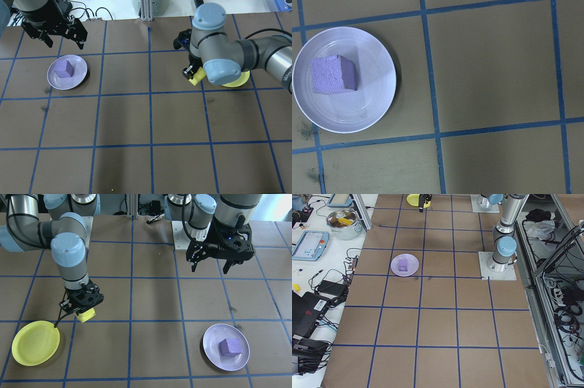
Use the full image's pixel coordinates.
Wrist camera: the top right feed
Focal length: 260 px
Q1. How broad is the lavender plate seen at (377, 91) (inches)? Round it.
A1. Maybe 8 in.

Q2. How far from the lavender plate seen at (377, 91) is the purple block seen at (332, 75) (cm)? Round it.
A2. 9 cm or so.

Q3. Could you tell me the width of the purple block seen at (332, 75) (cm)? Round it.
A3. Something like 8 cm.

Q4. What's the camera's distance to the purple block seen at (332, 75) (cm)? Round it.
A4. 45 cm from the camera.

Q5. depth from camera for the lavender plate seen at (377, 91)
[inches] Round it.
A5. Roughly 20 in from the viewpoint.

